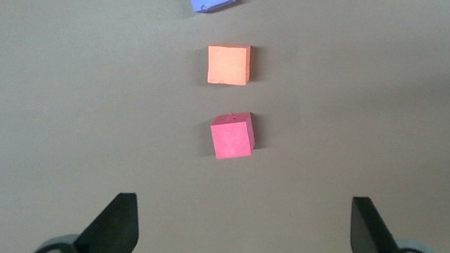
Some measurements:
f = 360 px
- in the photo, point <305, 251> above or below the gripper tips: below
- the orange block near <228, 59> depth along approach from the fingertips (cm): 42.1
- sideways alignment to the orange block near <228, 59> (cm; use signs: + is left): +5.2
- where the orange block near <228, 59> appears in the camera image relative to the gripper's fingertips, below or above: above
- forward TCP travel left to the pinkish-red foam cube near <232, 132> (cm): 42.9
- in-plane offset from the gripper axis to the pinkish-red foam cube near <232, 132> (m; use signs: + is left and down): (+0.048, +0.062)
